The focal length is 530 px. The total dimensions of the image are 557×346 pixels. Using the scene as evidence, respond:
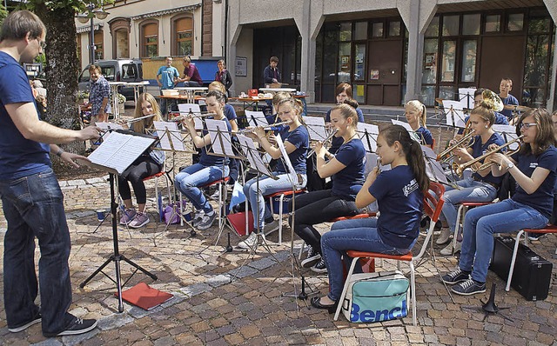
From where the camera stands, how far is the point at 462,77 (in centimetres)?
1627

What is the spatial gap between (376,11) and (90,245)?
13.5 meters

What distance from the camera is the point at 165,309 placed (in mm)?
4008

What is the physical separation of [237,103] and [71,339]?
1566cm

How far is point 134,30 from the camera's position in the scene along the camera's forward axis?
84.7ft

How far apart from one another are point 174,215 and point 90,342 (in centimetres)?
269

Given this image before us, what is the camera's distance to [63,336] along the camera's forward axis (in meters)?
3.55

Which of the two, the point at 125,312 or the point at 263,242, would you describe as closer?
the point at 125,312

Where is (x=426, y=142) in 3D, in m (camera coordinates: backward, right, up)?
(-6.06, 1.70, 0.36)

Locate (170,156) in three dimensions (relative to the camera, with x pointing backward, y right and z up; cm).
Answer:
(-1043, -215, 34)

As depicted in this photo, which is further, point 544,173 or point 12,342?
point 544,173

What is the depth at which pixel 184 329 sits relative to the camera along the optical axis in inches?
145

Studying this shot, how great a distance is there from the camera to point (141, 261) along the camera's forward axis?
16.4 feet

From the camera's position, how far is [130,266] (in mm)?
4840

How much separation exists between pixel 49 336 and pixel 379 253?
2322 mm

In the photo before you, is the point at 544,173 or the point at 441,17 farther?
the point at 441,17

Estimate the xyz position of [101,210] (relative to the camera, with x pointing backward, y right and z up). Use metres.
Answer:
(-6.33, -2.13, -0.46)

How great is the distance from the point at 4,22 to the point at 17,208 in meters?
1.16

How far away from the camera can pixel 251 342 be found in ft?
11.6

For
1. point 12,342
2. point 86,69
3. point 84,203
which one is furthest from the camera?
point 86,69

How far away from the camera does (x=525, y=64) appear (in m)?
14.9

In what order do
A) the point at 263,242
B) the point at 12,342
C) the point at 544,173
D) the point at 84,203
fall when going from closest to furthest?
the point at 12,342
the point at 544,173
the point at 263,242
the point at 84,203

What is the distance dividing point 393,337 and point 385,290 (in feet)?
1.07
